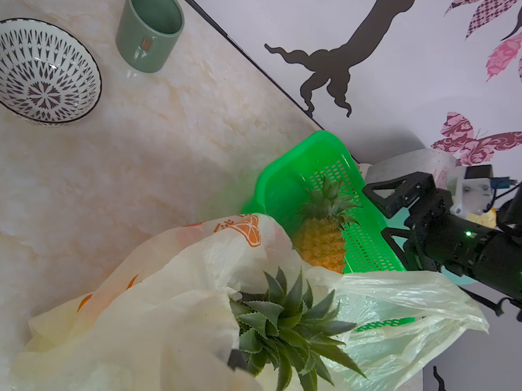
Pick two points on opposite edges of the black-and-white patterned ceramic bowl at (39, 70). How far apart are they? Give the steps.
Actual size ≈ 10.7 cm
Edges: (9, 110), (66, 31)
Size in pixels = sqrt((66 - 9)^2 + (110 - 31)^2) = 97 px
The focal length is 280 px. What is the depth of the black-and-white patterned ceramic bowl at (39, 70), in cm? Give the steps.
Distance = focal length * actual size / size in pixels = 280 * 10.7 / 97 = 30.9 cm
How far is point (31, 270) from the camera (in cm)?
30.1
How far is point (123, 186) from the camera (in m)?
0.375
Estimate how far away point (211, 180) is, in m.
0.455
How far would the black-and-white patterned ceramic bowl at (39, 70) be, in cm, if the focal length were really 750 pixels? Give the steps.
Distance = focal length * actual size / size in pixels = 750 * 10.7 / 97 = 82.7 cm
